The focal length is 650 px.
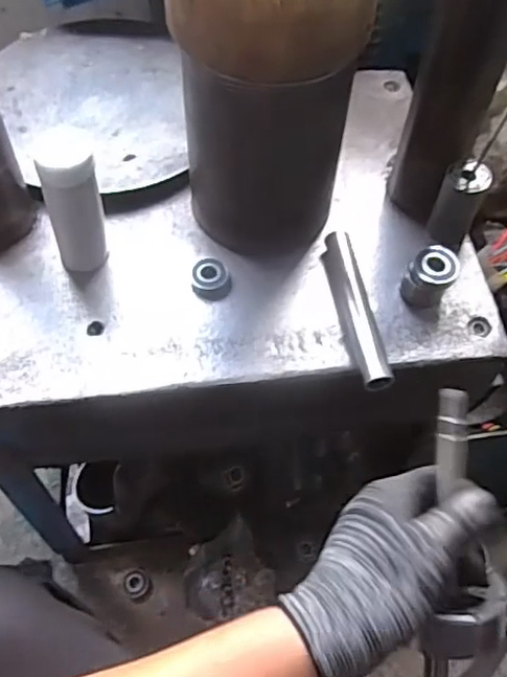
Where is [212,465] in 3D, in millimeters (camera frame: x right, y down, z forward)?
(-50, 157, 824)

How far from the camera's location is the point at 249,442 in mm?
842

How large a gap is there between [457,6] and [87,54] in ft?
1.342

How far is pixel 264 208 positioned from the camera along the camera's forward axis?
1.765 ft

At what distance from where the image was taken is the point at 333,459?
0.878 m

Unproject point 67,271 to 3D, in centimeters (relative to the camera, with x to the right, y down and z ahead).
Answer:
(-16.2, -5.9, 57.7)

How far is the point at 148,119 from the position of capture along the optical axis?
652 mm

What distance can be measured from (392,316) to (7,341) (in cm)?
32.1

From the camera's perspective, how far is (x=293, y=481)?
869mm

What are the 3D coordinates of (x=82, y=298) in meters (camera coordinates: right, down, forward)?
(-0.146, -0.034, 0.564)

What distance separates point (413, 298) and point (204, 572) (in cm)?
46.5

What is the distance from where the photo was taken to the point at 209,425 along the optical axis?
812mm

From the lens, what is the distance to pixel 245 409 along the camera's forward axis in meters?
0.832

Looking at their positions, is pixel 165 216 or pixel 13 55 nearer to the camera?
pixel 165 216

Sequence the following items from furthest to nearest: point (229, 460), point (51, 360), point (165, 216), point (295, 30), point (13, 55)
1. point (229, 460)
2. point (13, 55)
3. point (165, 216)
4. point (51, 360)
5. point (295, 30)

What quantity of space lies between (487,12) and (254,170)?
0.655ft

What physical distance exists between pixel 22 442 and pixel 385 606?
35.2 cm

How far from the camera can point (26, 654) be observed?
43.2 cm

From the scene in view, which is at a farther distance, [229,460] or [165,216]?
[229,460]

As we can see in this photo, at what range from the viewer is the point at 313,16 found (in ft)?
1.302

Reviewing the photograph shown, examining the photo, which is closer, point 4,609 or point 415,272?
point 4,609

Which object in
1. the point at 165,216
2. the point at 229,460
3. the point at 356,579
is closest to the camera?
the point at 356,579

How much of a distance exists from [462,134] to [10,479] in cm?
51.1
